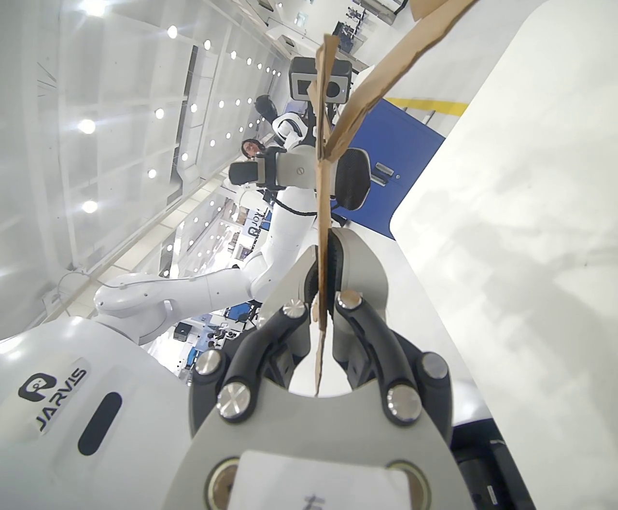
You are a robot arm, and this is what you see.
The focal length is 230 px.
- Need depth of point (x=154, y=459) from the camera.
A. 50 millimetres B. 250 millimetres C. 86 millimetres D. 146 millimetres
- B
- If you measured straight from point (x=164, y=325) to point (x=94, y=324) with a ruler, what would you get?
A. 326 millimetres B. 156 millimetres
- B
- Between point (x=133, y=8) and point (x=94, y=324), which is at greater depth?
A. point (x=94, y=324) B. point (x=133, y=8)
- B
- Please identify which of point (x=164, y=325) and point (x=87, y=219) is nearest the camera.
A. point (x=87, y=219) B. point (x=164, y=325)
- B
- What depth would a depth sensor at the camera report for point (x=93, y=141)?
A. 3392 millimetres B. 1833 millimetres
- A
